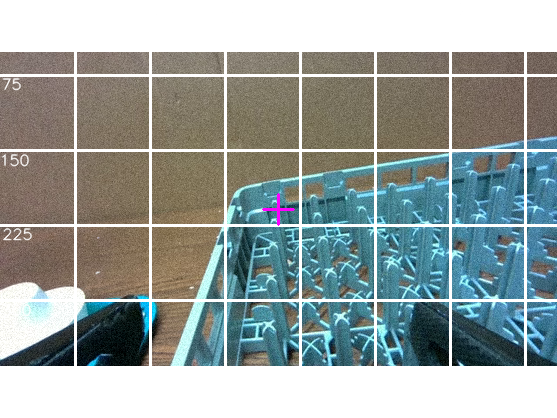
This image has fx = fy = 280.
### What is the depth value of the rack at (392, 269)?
The rack at (392, 269) appears at a camera distance of 23.9 cm.

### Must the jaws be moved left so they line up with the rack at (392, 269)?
No.

